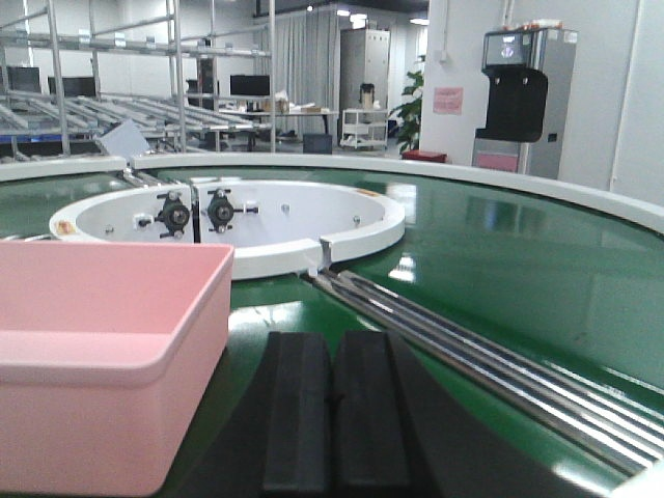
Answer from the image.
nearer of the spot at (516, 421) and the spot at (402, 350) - The spot at (402, 350)
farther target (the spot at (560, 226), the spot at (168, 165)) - The spot at (168, 165)
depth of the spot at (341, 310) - 0.618 m
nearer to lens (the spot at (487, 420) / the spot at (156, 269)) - The spot at (487, 420)
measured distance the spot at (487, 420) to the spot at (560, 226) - 0.689 m
